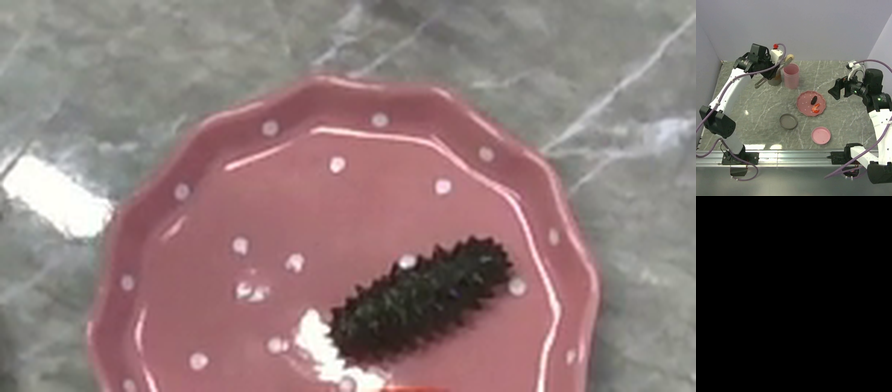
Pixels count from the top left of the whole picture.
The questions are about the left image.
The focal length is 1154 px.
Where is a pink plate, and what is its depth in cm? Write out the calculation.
Pixel: (191, 267)
Endpoints: (96, 287), (588, 358)
Apparent span = √((588 − 96)² + (358 − 287)²) = 497 px
True span ≈ 19.3 cm
Distance = focal length × true span / apparent span = 1154 × 19.3 / 497 = 44.8 cm
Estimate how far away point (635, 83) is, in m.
0.466
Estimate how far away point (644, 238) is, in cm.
45.0
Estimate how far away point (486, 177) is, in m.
0.456
